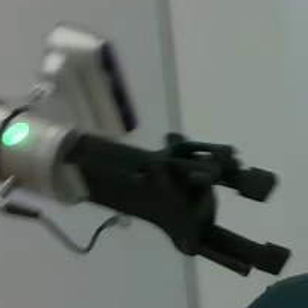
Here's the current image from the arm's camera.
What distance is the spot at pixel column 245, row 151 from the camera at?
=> 128.6 cm
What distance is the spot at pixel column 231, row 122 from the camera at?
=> 132.0 cm
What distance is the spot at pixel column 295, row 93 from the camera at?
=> 112.7 cm
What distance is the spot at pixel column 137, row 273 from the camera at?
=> 150.6 cm
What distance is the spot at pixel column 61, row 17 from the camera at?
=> 154.7 cm
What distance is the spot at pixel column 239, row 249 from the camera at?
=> 63.1 cm
